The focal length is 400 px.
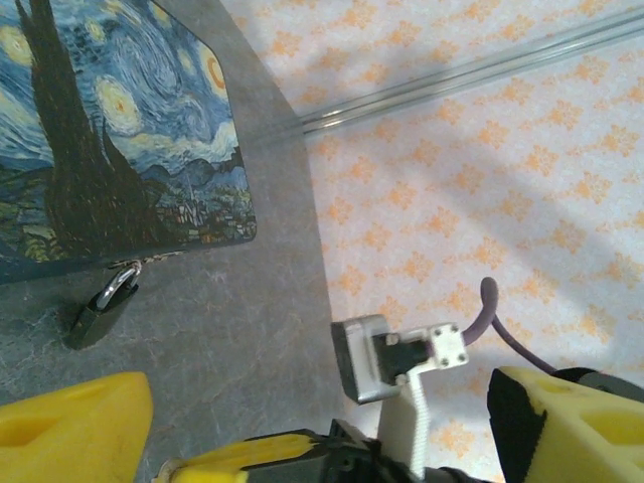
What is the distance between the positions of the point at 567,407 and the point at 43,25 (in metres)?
0.18

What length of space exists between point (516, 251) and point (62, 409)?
0.71 meters

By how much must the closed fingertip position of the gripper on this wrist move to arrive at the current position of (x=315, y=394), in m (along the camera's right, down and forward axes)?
(-0.003, 0.164, 0.421)

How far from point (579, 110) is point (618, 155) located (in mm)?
103

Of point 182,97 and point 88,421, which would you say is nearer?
point 88,421

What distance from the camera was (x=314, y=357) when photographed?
1.780ft

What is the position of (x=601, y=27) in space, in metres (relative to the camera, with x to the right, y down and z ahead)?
(0.494, -0.373, 0.682)

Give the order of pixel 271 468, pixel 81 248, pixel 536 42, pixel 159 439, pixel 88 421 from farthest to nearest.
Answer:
pixel 536 42, pixel 159 439, pixel 271 468, pixel 81 248, pixel 88 421

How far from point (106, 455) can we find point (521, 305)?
2.255 feet

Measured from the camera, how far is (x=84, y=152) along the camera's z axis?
134 millimetres

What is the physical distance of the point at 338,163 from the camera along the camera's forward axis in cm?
81.0

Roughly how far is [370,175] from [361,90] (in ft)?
0.55

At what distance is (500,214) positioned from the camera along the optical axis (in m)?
0.69

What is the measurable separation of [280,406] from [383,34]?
23.11 inches

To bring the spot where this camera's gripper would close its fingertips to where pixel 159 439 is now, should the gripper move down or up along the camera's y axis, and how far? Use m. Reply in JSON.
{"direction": "down", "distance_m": 0.085}

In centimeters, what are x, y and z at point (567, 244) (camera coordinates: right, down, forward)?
(41.2, 0.3, 64.7)

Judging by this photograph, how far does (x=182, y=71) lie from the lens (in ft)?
0.69

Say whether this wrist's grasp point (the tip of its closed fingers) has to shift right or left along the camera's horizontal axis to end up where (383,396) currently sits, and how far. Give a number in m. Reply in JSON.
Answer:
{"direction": "right", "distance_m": 0.031}

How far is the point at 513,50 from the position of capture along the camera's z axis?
716mm

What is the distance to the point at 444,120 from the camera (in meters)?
0.76

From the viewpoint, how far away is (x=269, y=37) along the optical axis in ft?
2.04

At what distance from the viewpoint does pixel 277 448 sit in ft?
0.62

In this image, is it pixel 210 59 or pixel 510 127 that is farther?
pixel 510 127

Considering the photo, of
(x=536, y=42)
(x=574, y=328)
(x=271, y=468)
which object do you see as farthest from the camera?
(x=536, y=42)

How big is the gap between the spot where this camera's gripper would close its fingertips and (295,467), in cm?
9.6

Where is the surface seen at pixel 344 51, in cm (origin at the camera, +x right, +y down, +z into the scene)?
(4.7, -32.6, 67.4)

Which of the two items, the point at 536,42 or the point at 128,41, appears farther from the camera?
the point at 536,42
